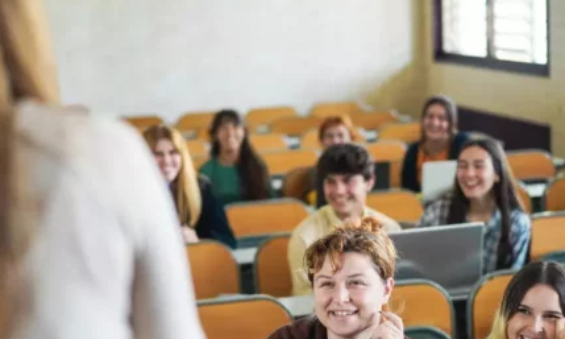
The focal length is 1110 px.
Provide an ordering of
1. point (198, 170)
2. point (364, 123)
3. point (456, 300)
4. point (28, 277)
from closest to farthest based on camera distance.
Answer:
1. point (28, 277)
2. point (456, 300)
3. point (198, 170)
4. point (364, 123)

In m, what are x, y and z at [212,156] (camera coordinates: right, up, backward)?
(-0.40, 0.08, -6.33)

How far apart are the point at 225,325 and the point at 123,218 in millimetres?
2535

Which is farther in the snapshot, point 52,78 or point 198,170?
point 198,170

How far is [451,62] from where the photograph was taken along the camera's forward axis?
10063 mm

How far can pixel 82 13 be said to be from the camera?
996cm

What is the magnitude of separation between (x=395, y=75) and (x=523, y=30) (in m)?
2.18

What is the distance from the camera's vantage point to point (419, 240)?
157 inches

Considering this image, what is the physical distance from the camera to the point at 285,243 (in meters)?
4.66

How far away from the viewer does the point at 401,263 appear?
4.00 metres

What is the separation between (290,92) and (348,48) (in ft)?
2.29

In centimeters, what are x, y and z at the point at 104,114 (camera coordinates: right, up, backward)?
(-19, 6, -118)

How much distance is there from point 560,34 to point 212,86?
357 centimetres

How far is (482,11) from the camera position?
9.41 metres

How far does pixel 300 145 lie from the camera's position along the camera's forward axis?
316 inches

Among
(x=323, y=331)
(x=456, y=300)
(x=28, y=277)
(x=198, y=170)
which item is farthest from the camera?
(x=198, y=170)

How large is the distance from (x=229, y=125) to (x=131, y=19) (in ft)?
13.8

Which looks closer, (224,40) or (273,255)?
(273,255)

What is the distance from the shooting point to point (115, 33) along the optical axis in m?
10.1

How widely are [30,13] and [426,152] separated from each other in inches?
217

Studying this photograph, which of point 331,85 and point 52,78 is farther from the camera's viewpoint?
point 331,85

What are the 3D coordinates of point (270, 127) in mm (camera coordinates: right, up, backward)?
(-99, 349, -9207)

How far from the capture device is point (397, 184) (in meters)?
6.80
